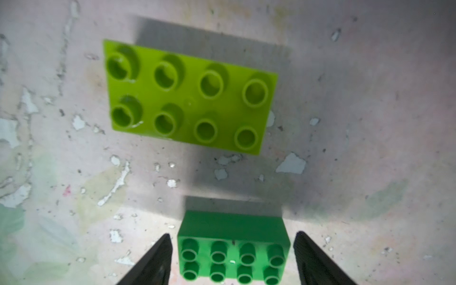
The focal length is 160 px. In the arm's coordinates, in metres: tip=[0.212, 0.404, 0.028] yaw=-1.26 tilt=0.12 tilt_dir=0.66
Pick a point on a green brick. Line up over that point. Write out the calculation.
Green brick: pixel (179, 97)
Where the gripper would land: (231, 238)
Error right in the picture: about -0.020 m
Error up in the picture: about 0.076 m
Picture right, in the arm's axes = (cos(yaw), sin(yaw)) = (cos(-1.26), sin(-1.26)) = (0.306, -0.952)
Picture up, in the arm's axes = (-sin(yaw), cos(yaw)) = (0.952, 0.306)
Move = error right * picture right + error up * picture up = -0.020 * (0.306, -0.952) + 0.076 * (0.952, 0.306) = (0.066, 0.042) m
Goal = tip + move = (0.212, 0.404) + (0.066, 0.042) = (0.278, 0.446) m
Distance to move = sqrt(0.066^2 + 0.042^2) = 0.078 m
Lined up before moving (within 0.02 m)? 0.078 >= 0.02, so no
